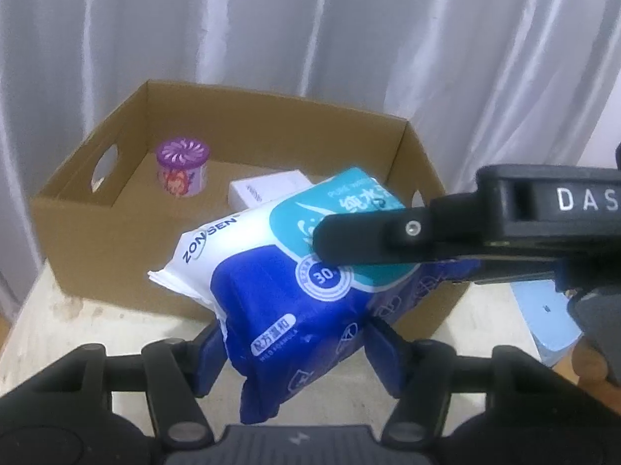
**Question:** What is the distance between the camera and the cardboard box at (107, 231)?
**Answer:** 25.5 centimetres.

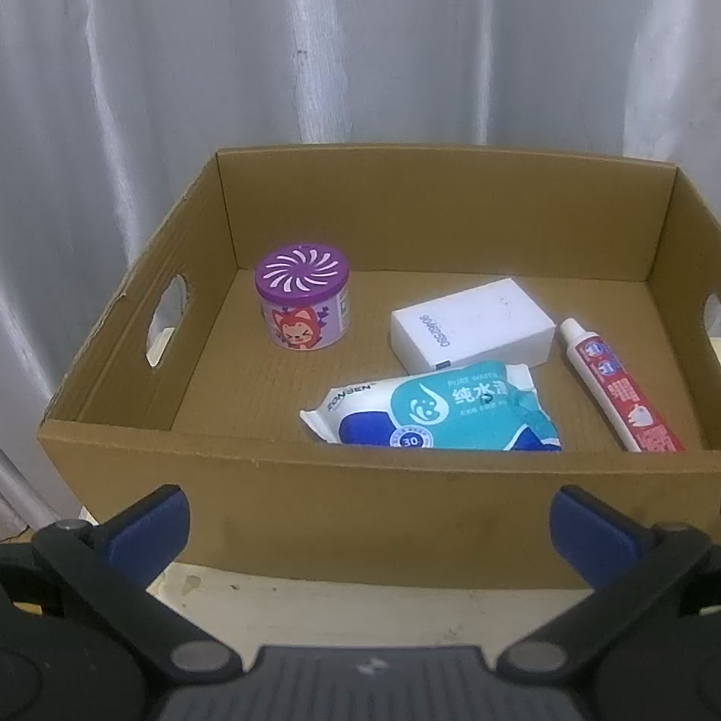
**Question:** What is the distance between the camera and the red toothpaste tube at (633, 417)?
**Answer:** 33.4 centimetres.

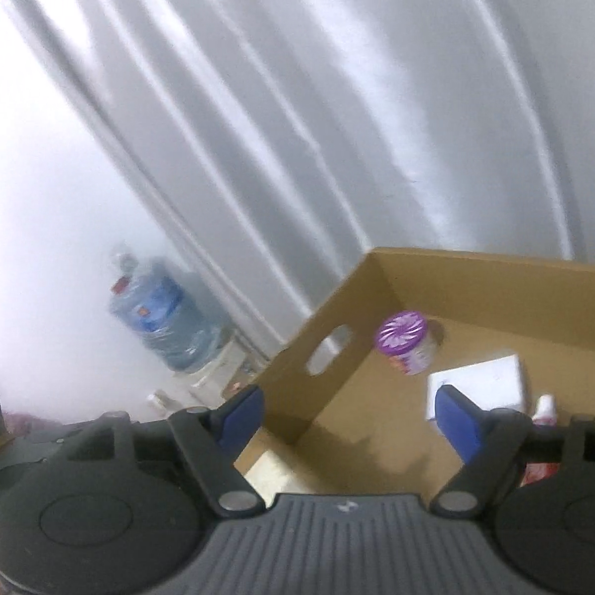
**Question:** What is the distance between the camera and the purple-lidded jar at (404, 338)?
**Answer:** 46.4 centimetres.

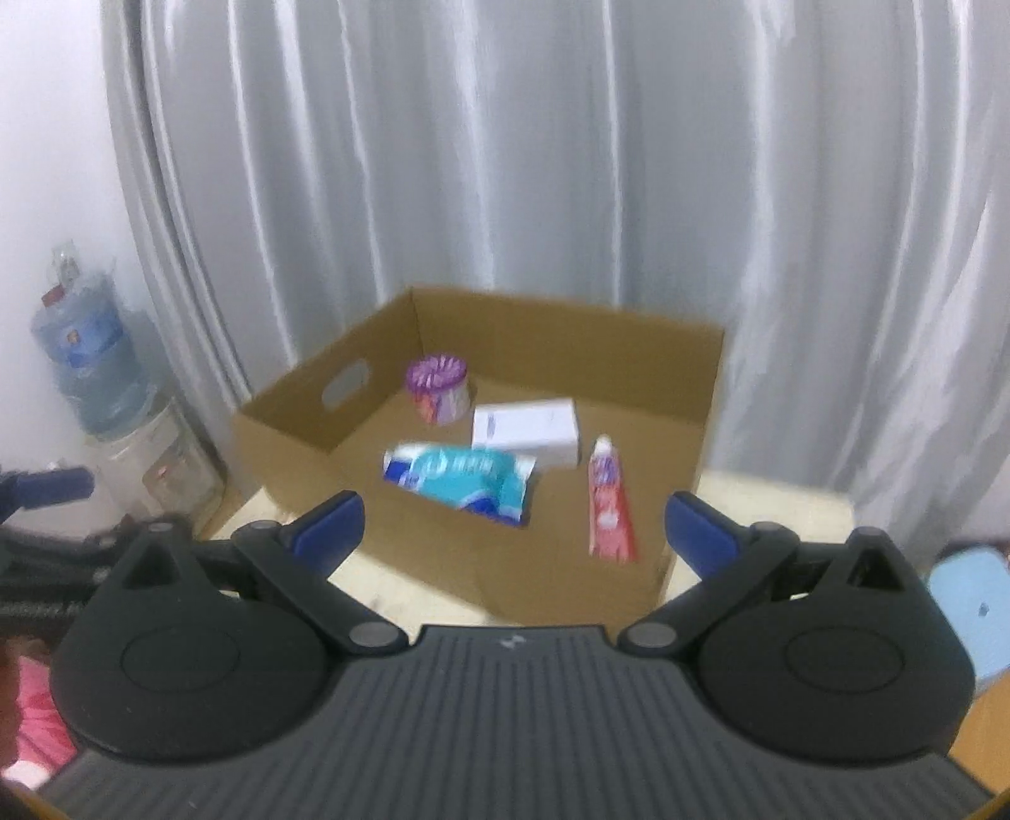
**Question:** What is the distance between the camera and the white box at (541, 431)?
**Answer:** 46.6 centimetres.

